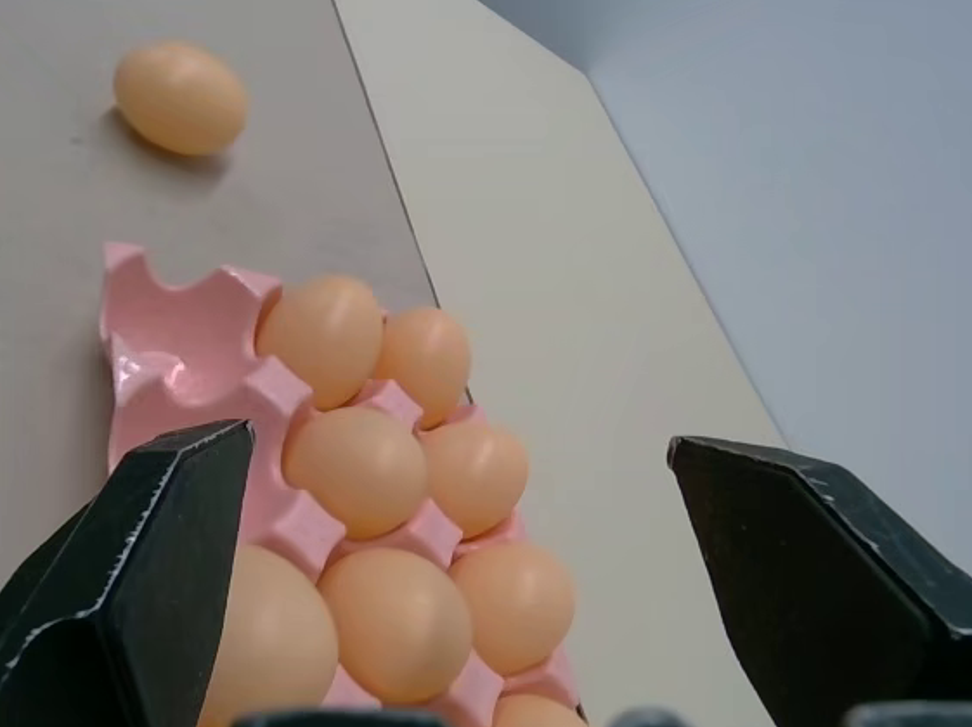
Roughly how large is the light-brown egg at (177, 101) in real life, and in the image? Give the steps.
Actual span ≈ 3.9 cm
Edge pixels: (156, 145), (203, 50)
Span in pixels = √((203 - 156)² + (145 - 50)²) = 106 px
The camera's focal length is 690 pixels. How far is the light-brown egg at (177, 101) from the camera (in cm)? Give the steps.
Distance = focal length × actual span / span in pixels = 690 × 3.9 / 106 = 25.4 cm
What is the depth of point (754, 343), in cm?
59.5
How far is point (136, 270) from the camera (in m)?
0.195
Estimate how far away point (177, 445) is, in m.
0.076
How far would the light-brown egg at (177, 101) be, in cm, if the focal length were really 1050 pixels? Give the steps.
Distance = focal length × actual span / span in pixels = 1050 × 3.9 / 106 = 38.6 cm
